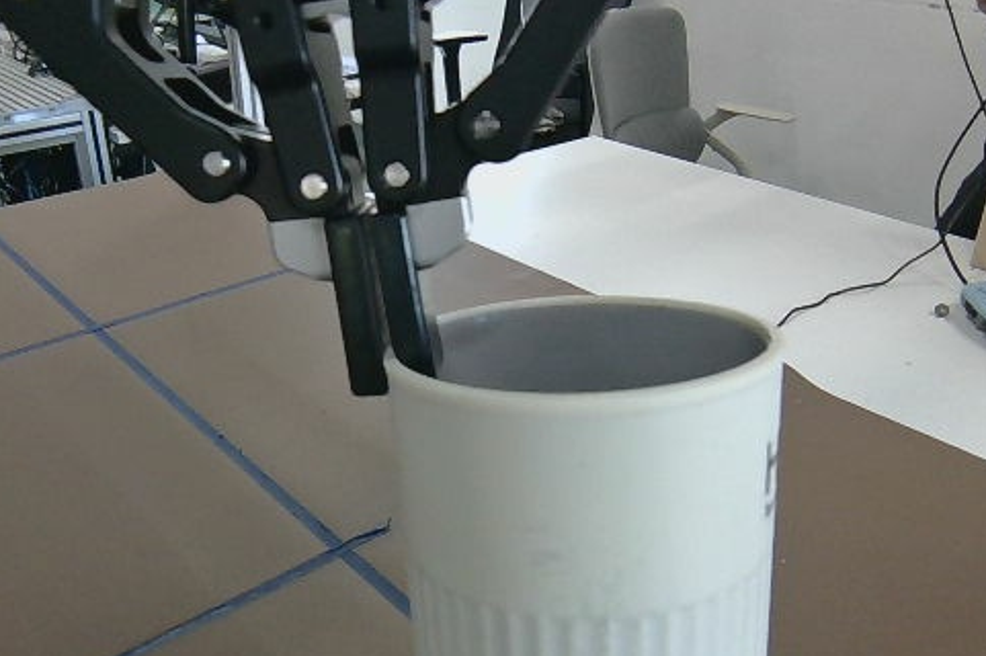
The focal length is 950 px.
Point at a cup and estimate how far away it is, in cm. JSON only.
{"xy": [589, 439], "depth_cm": 15.4}
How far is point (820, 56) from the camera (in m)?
2.55
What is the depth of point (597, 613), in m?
0.16
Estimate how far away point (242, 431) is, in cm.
71.5
